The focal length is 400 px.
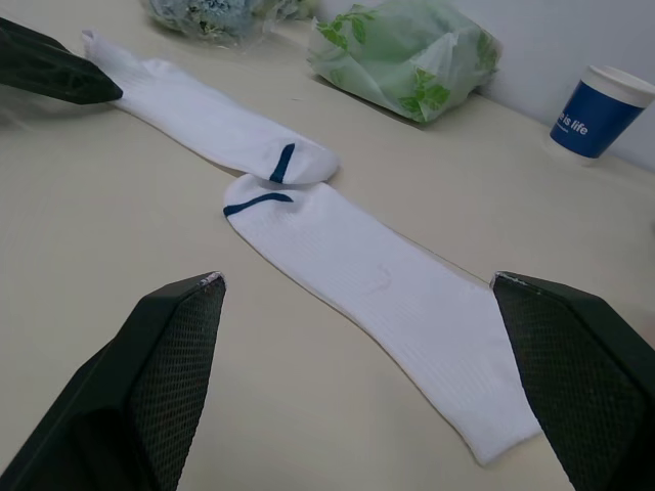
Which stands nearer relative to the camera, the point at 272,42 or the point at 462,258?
the point at 462,258

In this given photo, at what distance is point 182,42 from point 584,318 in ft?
1.431

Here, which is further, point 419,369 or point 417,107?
point 417,107

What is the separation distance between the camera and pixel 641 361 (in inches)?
2.40

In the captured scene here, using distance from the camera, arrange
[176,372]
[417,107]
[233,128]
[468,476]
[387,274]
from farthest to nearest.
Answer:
[417,107] → [233,128] → [387,274] → [468,476] → [176,372]

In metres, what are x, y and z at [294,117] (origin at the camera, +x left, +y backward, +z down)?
(0.028, -0.340, -0.108)

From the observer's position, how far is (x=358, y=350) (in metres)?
0.182

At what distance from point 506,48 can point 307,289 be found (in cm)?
48.8

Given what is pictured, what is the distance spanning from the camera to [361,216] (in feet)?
0.844

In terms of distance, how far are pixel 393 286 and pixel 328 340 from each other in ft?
0.178

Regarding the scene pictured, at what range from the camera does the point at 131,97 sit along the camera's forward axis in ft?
0.946

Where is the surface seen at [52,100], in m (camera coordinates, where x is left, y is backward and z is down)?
(0.179, -0.257, -0.094)

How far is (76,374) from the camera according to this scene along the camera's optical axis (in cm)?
6.1

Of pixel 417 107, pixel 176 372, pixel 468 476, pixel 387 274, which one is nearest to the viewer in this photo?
pixel 176 372

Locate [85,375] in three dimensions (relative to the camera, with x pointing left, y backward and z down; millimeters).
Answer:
(37, -60, 20)

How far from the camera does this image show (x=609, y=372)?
0.062 metres

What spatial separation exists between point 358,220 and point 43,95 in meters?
0.222

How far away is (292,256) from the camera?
0.703 feet

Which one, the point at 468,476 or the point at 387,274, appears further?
the point at 387,274

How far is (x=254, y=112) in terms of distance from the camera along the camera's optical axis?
32.2cm

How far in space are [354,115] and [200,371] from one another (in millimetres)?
338

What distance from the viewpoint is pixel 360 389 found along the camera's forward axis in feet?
0.552

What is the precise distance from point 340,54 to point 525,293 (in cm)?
36.4
